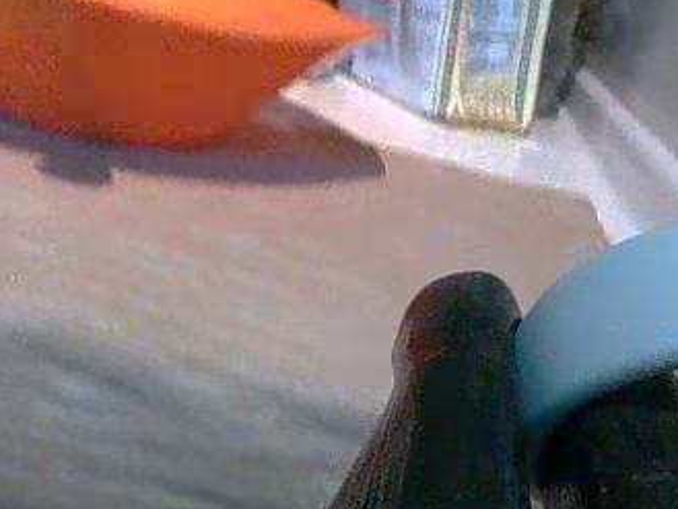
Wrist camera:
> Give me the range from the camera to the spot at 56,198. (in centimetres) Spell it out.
twenty-five centimetres
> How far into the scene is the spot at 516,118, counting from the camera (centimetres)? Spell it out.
fifty-one centimetres
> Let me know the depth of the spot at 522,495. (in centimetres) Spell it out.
six centimetres
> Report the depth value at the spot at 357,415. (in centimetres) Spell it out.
eighteen centimetres
